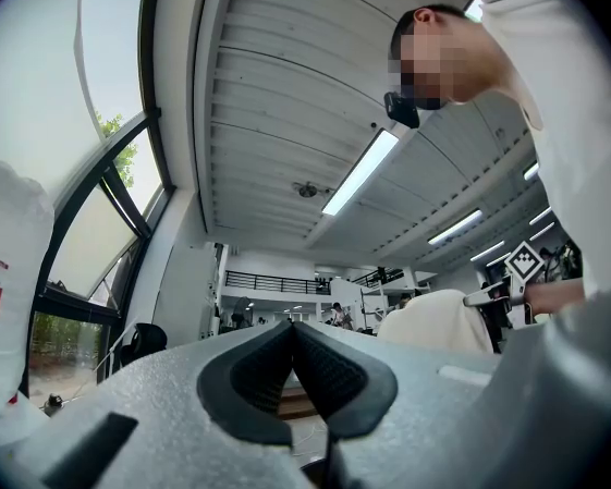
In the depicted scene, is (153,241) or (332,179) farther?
(332,179)

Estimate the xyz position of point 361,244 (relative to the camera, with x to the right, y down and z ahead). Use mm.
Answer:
(1256, 2, 3651)

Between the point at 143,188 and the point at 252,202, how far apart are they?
1.457 m

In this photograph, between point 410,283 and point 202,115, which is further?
point 410,283

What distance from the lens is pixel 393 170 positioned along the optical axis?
1917 mm

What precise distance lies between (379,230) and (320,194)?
159.4 centimetres

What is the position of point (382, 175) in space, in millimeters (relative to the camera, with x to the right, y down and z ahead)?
(1038, -903, 2005)

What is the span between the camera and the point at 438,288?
4651 mm

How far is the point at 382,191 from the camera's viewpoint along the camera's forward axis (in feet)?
7.377

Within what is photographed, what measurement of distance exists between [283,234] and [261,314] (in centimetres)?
346.4

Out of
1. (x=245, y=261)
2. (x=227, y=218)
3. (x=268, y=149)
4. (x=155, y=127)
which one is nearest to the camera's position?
(x=155, y=127)

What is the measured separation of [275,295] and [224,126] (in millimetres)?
4761

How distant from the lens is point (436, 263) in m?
4.449

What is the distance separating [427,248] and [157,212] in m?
5.447

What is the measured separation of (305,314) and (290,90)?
5.950 metres

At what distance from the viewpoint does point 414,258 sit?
14.406 feet

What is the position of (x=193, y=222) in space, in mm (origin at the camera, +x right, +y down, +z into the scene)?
(-1456, -282, 1853)

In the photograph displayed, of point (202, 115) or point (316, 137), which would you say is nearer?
point (202, 115)

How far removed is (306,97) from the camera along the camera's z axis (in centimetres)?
117.4

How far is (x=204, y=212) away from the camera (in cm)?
216.9

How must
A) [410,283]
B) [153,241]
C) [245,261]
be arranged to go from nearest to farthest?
[153,241] → [410,283] → [245,261]

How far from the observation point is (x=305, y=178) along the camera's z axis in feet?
6.614

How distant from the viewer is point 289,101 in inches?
47.23
